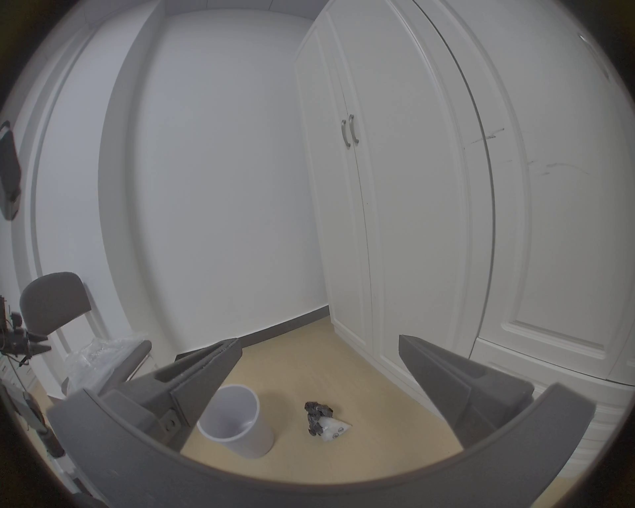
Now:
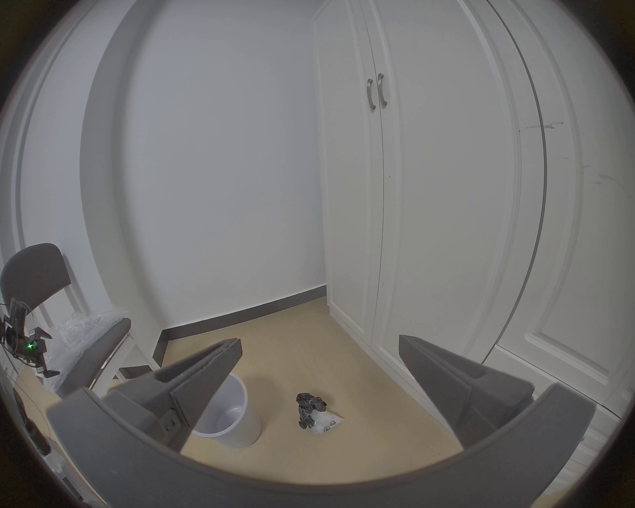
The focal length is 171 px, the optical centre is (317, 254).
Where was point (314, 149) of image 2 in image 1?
[307, 181]
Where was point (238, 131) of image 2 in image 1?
[238, 172]
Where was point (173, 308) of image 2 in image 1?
[187, 333]
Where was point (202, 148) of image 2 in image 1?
[208, 189]
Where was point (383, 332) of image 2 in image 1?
[382, 341]
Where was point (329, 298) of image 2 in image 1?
[332, 317]
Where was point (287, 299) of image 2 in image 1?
[294, 320]
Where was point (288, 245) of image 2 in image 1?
[290, 270]
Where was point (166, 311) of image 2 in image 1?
[181, 336]
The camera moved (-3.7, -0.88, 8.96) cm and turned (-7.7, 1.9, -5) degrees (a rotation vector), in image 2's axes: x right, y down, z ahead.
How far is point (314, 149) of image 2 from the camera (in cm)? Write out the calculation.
Match in image 1: (307, 181)
Lens distortion: too large to triangulate
Depth ≈ 92.4 cm
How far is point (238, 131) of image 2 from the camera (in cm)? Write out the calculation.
Match in image 1: (238, 172)
Lens distortion: too large to triangulate
Depth ≈ 71.2 cm
